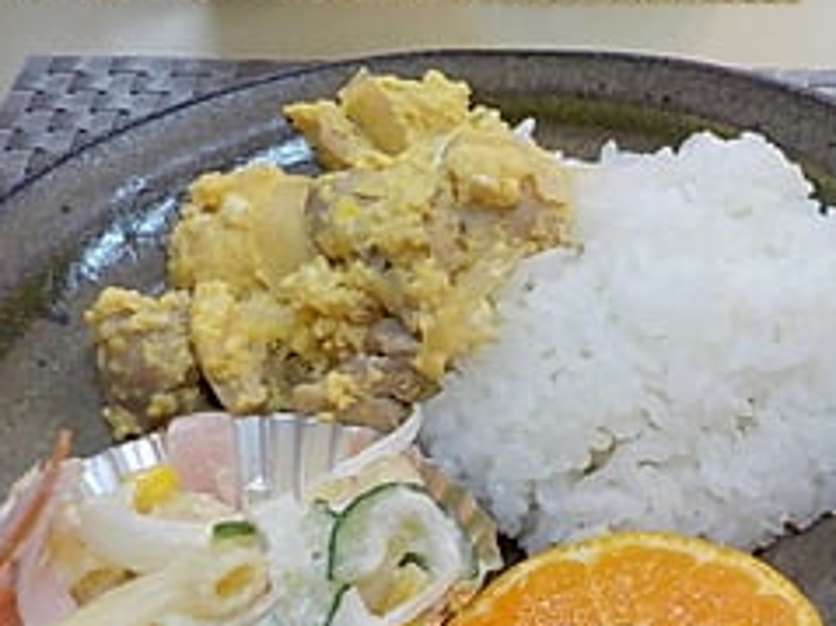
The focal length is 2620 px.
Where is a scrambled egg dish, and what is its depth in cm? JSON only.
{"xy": [337, 264], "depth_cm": 49.2}
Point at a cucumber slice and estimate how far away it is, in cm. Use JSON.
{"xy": [393, 561], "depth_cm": 44.8}
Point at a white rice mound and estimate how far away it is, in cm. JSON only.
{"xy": [683, 358], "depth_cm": 49.0}
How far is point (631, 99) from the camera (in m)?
0.53
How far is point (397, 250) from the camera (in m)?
0.49
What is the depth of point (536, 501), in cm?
48.8
